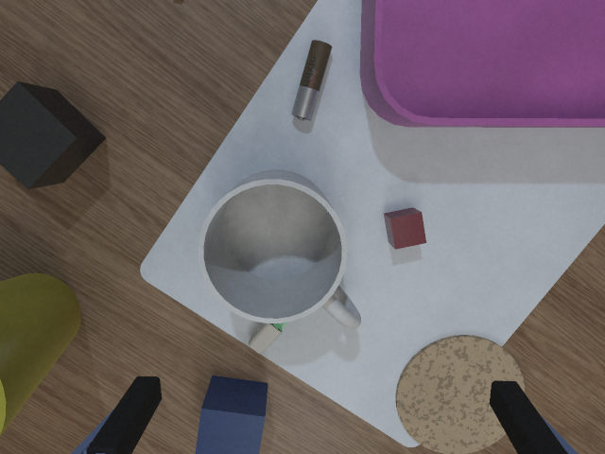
please estimate depth for the battery @ (x=311, y=79)
297 mm

Give me the depth of the mug @ (x=276, y=251).
329 mm

Which has the lower depth value, the coaster @ (x=454, y=393) or the surface at (x=251, y=288)?
the surface at (x=251, y=288)

What depth does the camera see the cube @ (x=405, y=228) at?
310 mm

From the camera's point of view, which is nearer: the surface at (x=443, y=11) or the surface at (x=159, y=409)?
the surface at (x=443, y=11)

Find the distance between the cube @ (x=405, y=228) and the plug @ (x=266, y=336).
127 mm

Depth of the plug @ (x=266, y=336) from the viewer?
332 mm

I want to know how far the battery @ (x=311, y=79) is from the coaster @ (x=454, y=393).
261 mm

